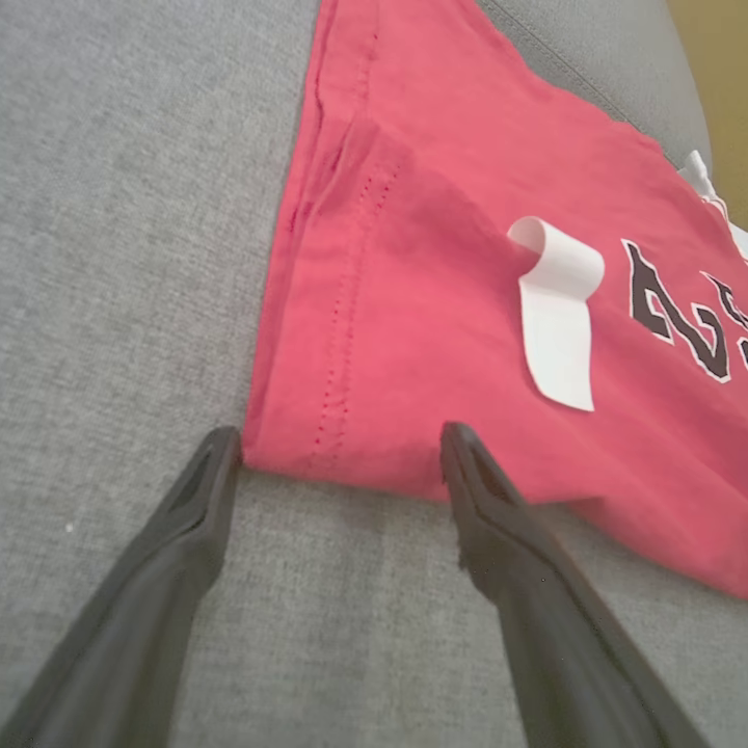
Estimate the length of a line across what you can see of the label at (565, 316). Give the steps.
Actual size ≈ 5.4 cm
Edges: (552, 226), (579, 409)
Size in the image = √((579 − 552)² + (409 − 226)²) = 185 px
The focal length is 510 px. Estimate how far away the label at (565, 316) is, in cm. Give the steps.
Depth = focal length × actual size / size in the image = 510 × 5.4 / 185 = 14.9 cm
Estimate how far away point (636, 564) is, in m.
0.156
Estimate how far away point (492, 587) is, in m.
0.081
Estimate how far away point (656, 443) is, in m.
0.157
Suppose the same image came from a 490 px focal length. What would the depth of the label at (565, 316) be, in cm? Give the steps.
Depth = focal length × actual size / size in the image = 490 × 5.4 / 185 = 14.3 cm
